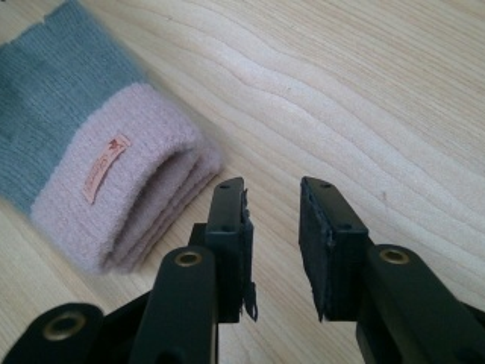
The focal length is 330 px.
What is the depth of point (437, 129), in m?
0.165
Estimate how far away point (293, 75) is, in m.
0.184
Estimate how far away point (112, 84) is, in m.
0.187
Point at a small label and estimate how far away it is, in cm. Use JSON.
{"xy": [118, 143], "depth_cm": 14.0}
